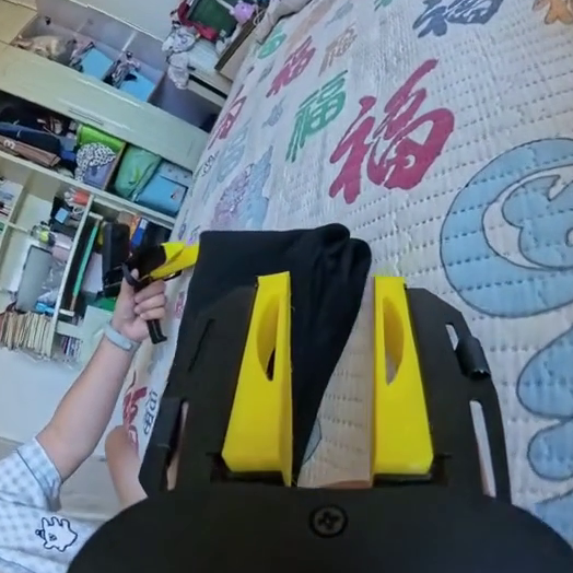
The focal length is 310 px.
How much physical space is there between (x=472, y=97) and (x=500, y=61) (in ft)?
0.124

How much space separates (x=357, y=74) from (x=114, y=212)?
2683mm

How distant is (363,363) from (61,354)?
9.116 ft

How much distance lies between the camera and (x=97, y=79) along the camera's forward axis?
2.131 m

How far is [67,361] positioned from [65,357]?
0.045 m

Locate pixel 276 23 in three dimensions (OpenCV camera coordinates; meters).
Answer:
(-0.070, -0.886, 0.821)

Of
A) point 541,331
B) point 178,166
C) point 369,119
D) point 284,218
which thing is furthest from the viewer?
point 178,166

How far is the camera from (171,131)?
254.1cm

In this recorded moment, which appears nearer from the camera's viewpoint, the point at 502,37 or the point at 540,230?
the point at 540,230

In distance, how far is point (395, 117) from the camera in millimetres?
212

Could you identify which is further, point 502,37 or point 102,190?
point 102,190

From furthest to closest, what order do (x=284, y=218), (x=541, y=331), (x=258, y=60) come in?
(x=258, y=60), (x=284, y=218), (x=541, y=331)

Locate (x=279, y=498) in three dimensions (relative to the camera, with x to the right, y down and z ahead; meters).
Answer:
(-0.003, 0.039, 0.049)

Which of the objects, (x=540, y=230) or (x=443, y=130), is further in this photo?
(x=443, y=130)

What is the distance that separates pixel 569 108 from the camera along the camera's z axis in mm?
99

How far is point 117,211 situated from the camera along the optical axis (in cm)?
239.1

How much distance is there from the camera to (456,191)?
150 millimetres

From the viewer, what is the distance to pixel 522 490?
0.082 m

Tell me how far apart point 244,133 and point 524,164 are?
0.552 meters

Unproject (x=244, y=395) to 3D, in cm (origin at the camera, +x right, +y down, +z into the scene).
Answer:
(-1.1, 2.7, 7.5)

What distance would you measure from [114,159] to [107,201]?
38.5 centimetres

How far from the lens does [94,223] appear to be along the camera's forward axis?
90.83 inches

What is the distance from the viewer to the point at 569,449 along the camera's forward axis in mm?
73
